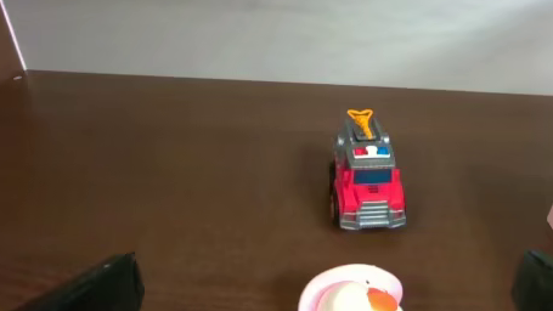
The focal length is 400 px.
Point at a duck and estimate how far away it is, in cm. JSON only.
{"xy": [349, 310], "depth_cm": 22.7}
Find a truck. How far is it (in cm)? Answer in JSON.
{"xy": [366, 185], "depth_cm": 33.5}
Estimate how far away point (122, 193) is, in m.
0.384
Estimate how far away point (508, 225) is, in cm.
35.6
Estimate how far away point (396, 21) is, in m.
0.574
